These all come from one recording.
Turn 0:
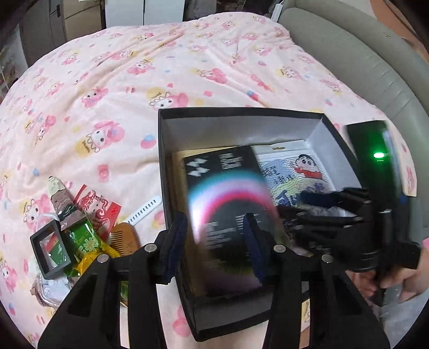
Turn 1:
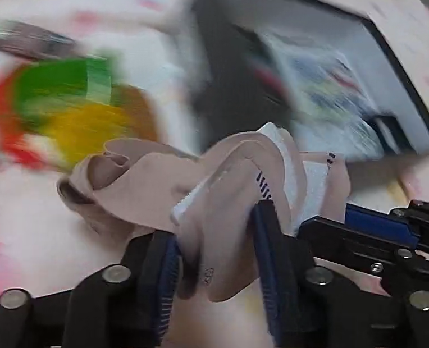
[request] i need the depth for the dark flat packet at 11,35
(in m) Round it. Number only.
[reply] 0.27
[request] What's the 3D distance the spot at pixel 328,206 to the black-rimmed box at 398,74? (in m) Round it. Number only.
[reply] 0.37
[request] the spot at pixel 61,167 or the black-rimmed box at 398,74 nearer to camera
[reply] spot at pixel 61,167
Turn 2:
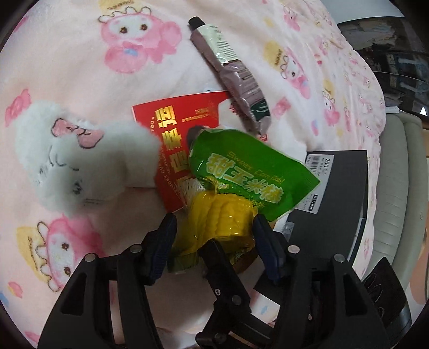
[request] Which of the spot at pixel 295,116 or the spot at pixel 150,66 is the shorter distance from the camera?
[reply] spot at pixel 150,66
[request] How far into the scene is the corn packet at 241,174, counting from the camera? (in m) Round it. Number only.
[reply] 0.12
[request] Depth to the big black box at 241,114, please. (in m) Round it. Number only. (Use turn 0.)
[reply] 0.22
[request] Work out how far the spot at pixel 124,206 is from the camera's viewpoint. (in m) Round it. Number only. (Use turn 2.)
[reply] 0.10
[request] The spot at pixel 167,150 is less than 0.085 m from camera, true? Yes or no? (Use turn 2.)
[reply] no
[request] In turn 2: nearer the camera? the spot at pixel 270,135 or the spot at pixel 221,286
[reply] spot at pixel 221,286
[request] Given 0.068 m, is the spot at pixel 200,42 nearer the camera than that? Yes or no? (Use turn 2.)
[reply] no
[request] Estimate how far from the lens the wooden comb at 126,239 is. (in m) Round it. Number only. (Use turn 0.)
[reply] 0.19
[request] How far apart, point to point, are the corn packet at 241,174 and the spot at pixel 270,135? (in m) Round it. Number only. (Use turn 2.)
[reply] 0.09
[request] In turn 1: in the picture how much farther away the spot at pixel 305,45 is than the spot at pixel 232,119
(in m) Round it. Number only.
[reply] 0.19
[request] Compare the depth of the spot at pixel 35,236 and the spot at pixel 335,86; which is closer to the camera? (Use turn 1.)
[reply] spot at pixel 35,236
